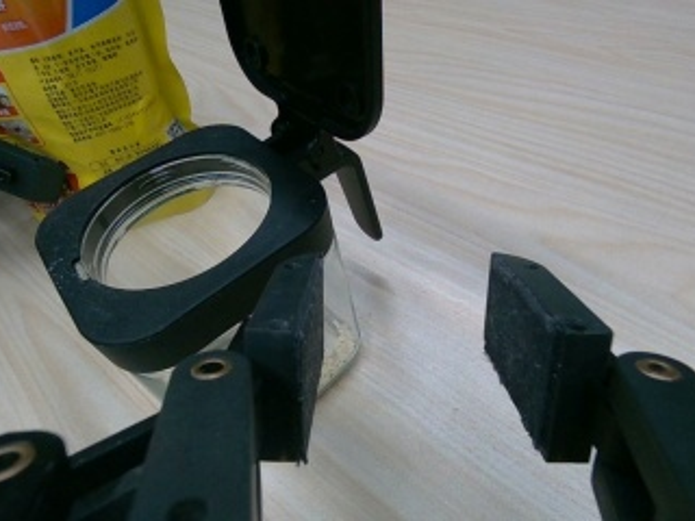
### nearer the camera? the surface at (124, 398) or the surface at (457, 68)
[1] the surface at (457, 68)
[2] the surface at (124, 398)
[2] the surface at (124, 398)

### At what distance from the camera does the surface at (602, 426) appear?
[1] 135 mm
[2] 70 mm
[2] 70 mm

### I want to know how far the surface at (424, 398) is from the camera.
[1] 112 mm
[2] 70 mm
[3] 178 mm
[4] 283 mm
[3] 178 mm

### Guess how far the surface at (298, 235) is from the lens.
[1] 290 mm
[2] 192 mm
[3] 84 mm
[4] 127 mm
[4] 127 mm

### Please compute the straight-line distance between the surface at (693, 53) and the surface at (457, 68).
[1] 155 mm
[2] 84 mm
[1] 155 mm

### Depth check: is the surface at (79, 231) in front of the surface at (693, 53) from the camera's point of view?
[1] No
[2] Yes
[2] Yes

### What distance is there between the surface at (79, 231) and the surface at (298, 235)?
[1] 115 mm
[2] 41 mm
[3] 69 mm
[3] 69 mm

